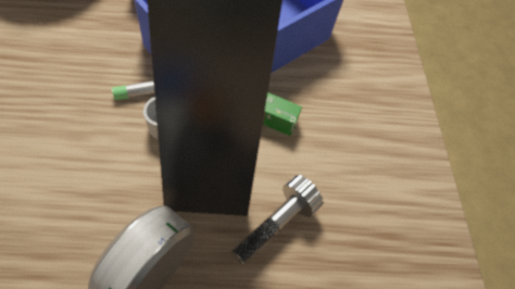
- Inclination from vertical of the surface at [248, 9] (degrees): 15°
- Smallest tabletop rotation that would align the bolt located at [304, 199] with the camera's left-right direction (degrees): 44°
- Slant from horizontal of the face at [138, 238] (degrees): 6°
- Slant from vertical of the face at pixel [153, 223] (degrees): 62°
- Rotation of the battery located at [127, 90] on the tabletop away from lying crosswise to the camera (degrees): 16°
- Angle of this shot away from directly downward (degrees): 30°
